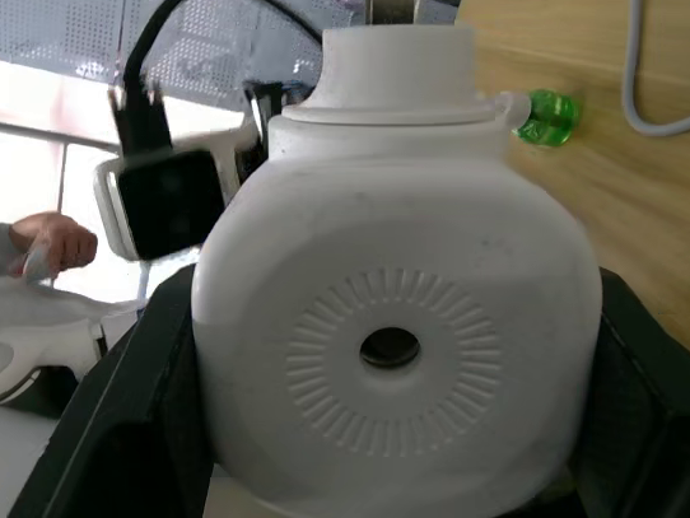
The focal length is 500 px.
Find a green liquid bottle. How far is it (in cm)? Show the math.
Pixel: (551, 122)
Edge pixels: (539, 144), (559, 95)
Size in the image = √((559 − 539)² + (144 − 95)²) = 53 px
True size ≈ 4.3 cm
Depth = focal length × true size / size in the image = 500 × 4.3 / 53 = 40.6 cm
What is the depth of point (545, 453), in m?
0.073
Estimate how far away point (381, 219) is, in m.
0.064
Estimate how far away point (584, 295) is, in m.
0.068
